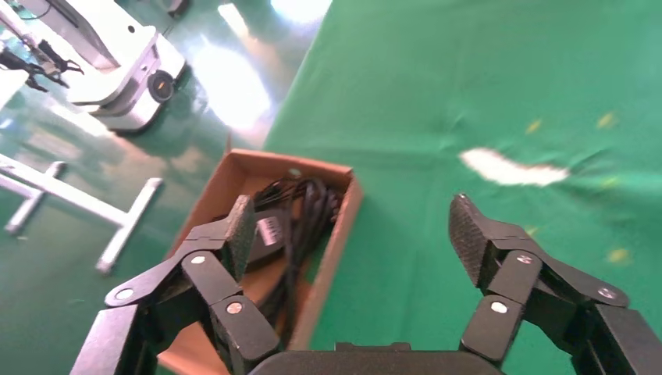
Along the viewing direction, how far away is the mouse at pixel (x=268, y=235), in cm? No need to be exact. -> It's 40 cm away.
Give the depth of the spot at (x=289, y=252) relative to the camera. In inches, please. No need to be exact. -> Roughly 15 in from the viewpoint.
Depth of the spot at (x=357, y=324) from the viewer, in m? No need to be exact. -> Estimated at 0.35 m.
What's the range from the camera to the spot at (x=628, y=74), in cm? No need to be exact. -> Its depth is about 38 cm.
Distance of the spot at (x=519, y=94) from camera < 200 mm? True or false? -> false
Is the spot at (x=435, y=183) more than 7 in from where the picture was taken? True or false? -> true
